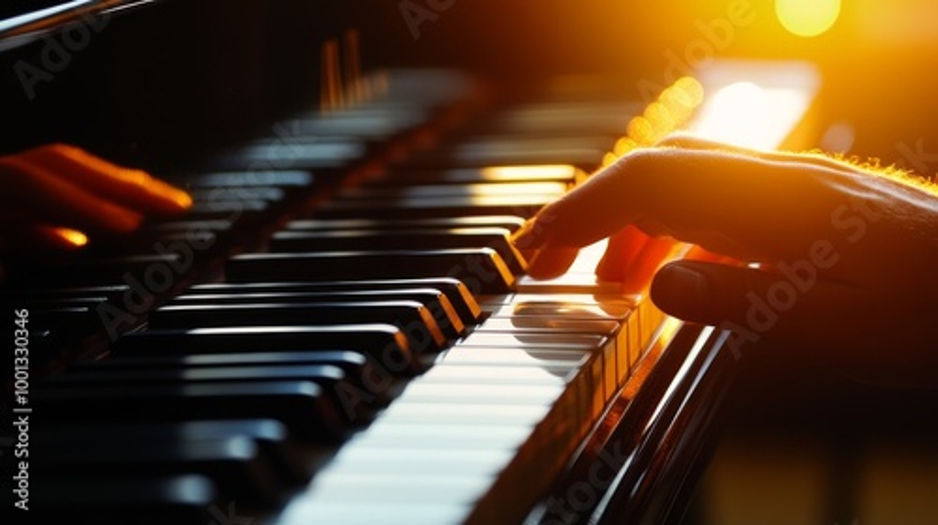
(1) Of the spot at 244,124 and the spot at 494,381, which lies nearer to the camera?
Solution: the spot at 494,381
(2) Checking: how far is the black key near 295,359 from my camera right now?
Solution: 66 cm
(3) I want to know how far the spot at 143,74 is from the black key near 295,359.
Solution: 14 cm
(4) Report the depth value at the spot at 15,293.
Solution: 66 cm
(5) How far does the camera sit from the spot at 143,74?
Solution: 75 cm
